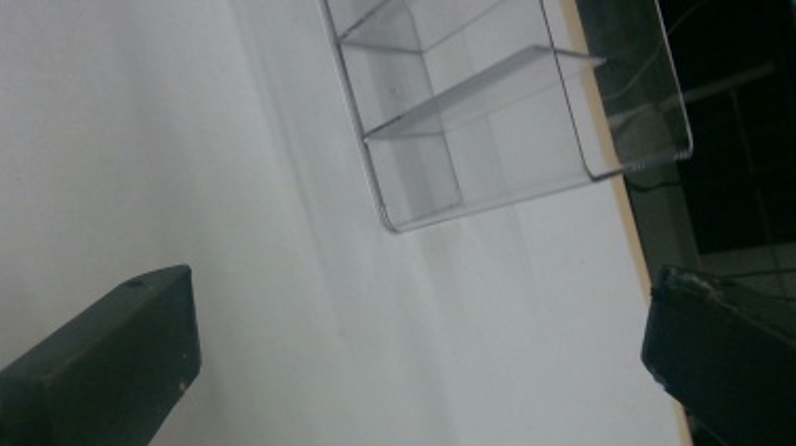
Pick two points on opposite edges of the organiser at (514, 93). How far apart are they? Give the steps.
Real size ≈ 11.6 cm
Edges: (354, 118), (664, 37)
Size in pixels = √((664 − 354)² + (118 − 37)²) = 320 px
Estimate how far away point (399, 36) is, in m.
0.166
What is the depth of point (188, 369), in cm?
8.8
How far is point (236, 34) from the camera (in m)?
0.161
